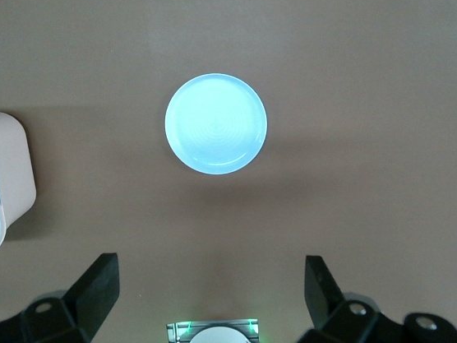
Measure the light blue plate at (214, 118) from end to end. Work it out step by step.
Physical size: about 18.3 cm
Edges: (165, 124), (266, 124)
Apparent size = 266 - 165 = 101 px
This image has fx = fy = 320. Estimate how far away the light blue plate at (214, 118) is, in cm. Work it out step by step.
Distance = focal length * physical size / apparent size = 320 * 18.3 / 101 = 58.0 cm
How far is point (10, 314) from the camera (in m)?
0.67
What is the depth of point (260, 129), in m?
0.58
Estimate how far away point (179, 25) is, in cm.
55.6
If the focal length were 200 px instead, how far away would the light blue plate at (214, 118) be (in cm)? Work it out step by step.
Distance = focal length * physical size / apparent size = 200 * 18.3 / 101 = 36.2 cm
